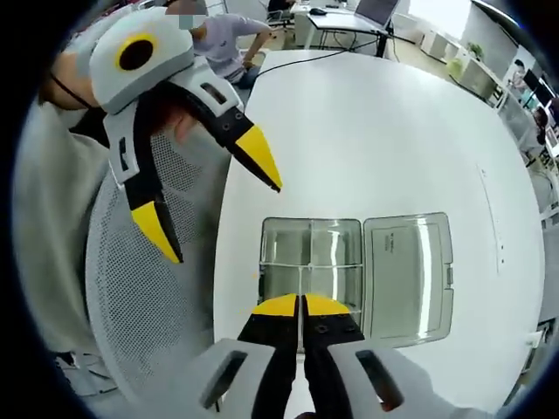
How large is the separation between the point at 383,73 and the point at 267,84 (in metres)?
0.36

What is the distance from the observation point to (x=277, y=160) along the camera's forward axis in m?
0.30

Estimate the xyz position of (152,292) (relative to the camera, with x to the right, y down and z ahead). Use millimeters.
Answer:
(-196, 113, 183)

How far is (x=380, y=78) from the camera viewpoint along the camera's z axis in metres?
0.39

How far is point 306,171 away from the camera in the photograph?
28.7 cm

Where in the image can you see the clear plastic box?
(310,262)

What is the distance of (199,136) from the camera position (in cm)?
25.2

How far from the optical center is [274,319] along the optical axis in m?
0.07

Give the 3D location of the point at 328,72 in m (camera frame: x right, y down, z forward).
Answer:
(0.098, -0.383, 0.392)

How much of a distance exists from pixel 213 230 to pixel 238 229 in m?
0.05

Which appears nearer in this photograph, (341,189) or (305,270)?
(305,270)

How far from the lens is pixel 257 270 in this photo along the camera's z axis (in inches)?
9.48

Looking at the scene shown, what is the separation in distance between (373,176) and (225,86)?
25.2cm

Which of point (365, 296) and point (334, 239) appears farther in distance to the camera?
point (334, 239)

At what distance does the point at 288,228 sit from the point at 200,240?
0.14 metres

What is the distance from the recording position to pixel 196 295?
0.24m

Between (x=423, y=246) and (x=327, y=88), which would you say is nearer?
(x=423, y=246)

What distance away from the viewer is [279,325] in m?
0.07
